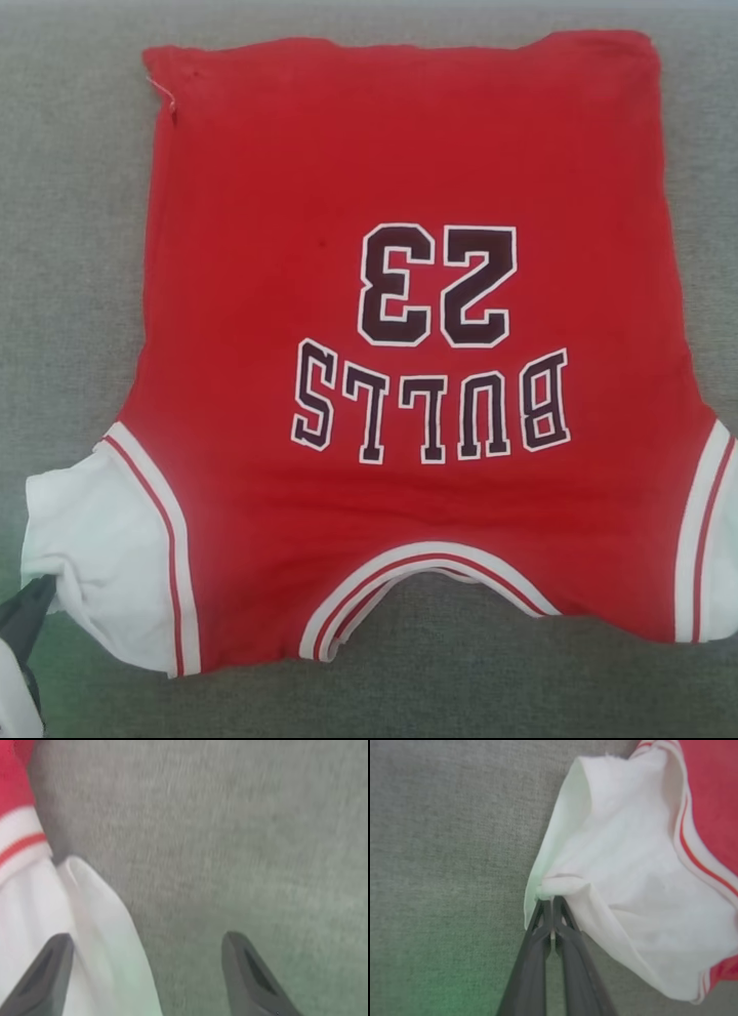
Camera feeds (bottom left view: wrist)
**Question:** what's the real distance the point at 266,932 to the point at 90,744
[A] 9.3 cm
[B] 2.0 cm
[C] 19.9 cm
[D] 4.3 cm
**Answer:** A

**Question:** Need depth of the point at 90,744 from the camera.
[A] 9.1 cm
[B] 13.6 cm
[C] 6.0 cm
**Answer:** B

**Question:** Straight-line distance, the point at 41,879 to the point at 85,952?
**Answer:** 2.7 cm.

